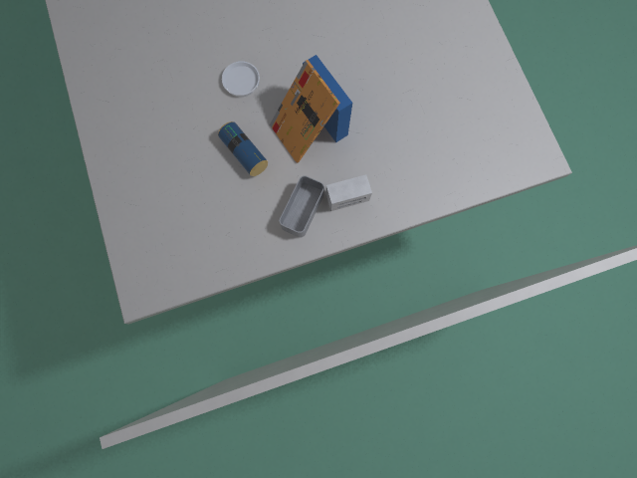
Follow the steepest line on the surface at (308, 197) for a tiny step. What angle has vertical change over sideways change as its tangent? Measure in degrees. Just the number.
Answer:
0
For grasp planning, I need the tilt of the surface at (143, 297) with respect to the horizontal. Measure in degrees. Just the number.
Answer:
0
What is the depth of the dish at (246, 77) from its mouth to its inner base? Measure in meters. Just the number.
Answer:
0.012
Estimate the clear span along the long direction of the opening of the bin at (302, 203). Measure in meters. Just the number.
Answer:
0.125
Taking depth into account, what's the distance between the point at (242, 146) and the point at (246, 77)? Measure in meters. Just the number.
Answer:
0.217
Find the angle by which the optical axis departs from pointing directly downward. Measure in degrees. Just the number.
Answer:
12
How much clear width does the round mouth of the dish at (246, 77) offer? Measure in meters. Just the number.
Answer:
0.088
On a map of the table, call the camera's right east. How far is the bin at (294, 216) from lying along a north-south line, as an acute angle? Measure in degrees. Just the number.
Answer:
25
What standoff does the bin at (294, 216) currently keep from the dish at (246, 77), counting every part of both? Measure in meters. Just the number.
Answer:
0.266
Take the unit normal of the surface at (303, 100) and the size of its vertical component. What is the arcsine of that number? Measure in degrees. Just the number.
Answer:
33
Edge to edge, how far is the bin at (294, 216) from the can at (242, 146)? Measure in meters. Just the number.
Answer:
0.089
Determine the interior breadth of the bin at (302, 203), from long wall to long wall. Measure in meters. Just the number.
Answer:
0.058
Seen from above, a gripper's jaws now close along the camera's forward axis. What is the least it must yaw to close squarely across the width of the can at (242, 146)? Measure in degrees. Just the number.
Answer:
51
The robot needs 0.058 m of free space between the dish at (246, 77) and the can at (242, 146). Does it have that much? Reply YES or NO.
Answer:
YES
